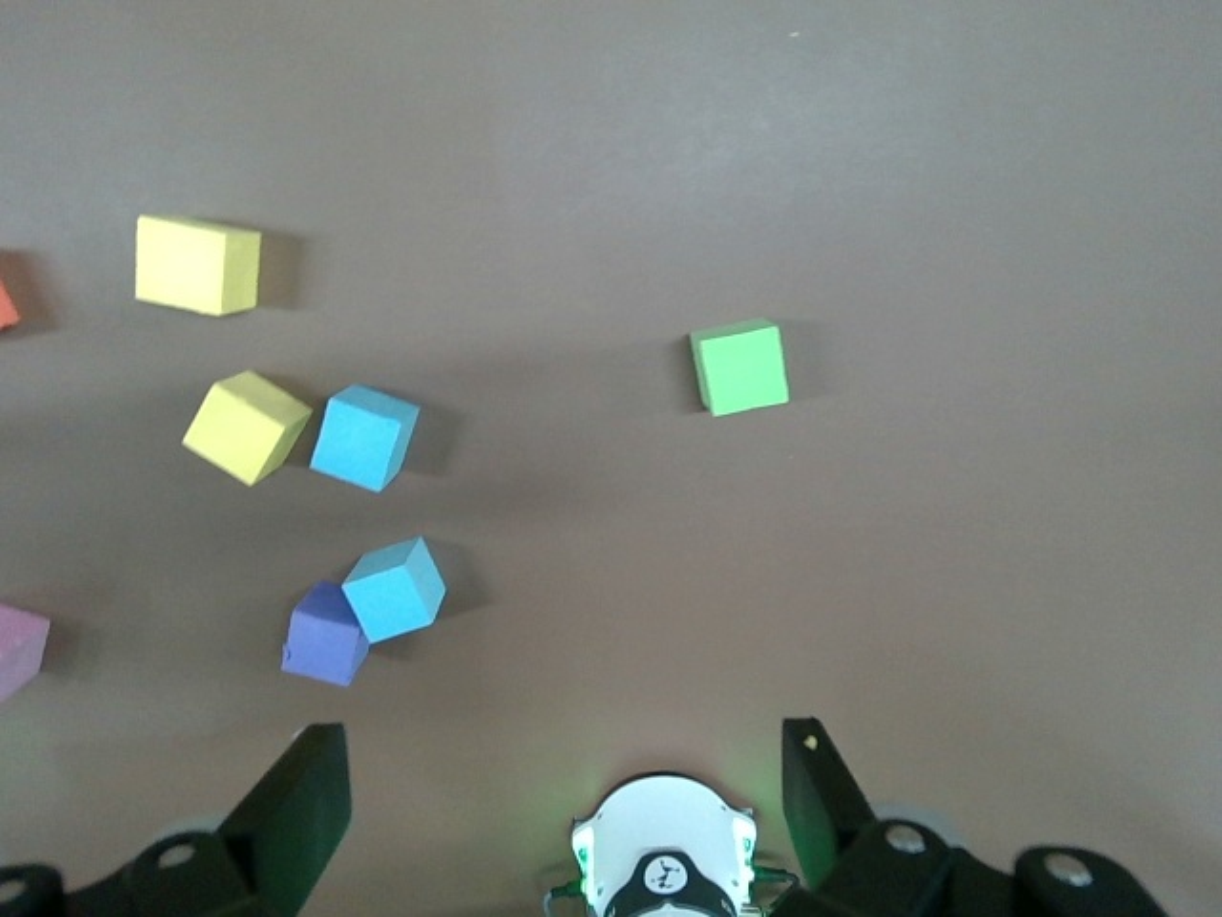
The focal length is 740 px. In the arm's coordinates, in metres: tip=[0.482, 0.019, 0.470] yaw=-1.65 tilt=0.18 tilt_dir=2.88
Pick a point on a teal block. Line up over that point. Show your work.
Teal block: at (739, 358)
Spot straight below the gripper: (615, 367)
Offset right in the image ≈ 0.094 m
Offset up in the image ≈ 0.015 m
Image right, in the arm's axes = (cos(yaw), sin(yaw)) = (cos(-1.65), sin(-1.65)) = (-0.079, -0.997)
Image up, in the arm's axes = (-sin(yaw), cos(yaw)) = (0.997, -0.079)
Move = offset right * image right + offset up * image up = 0.094 * (-0.079, -0.997) + 0.015 * (0.997, -0.079) = (0.008, -0.095) m
Target = tip + move = (0.482, 0.019) + (0.008, -0.095) = (0.490, -0.076) m
Length of the move = sqrt(0.008^2 + (-0.095)^2) = 0.095 m
Lined up to begin with (within 0.02 m)? 0.095 >= 0.02, so no
